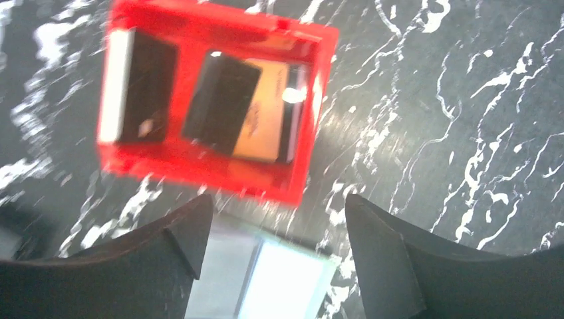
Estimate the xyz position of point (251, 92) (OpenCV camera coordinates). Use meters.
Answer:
(-0.028, -0.063, 0.258)

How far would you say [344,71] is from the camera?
0.259m

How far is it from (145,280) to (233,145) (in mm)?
191

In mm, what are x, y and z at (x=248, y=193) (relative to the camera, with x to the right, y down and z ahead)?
(-24, 21, 200)

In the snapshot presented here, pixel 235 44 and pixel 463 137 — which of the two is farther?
pixel 463 137

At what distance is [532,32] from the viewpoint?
9.67 inches

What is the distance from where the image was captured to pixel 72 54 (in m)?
0.268

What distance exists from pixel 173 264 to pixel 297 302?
0.227 meters

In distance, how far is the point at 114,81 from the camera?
0.705ft

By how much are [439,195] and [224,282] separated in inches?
8.90

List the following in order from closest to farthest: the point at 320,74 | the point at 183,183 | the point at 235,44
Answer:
1. the point at 320,74
2. the point at 235,44
3. the point at 183,183

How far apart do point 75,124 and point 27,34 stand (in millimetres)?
91

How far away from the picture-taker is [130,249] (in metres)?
0.076

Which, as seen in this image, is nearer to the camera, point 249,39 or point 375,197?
point 249,39

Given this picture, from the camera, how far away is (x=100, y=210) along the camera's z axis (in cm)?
29.2

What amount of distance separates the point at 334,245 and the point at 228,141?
0.145 metres

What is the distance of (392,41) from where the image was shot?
0.828 feet

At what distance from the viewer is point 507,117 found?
0.845 ft

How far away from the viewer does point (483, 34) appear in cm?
24.8

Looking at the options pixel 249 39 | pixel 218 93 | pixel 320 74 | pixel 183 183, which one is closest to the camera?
pixel 320 74

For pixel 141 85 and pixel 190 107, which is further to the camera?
pixel 190 107

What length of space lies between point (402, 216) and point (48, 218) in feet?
1.181

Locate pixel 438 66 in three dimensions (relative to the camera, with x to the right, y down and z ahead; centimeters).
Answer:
(13.9, -8.5, 25.4)
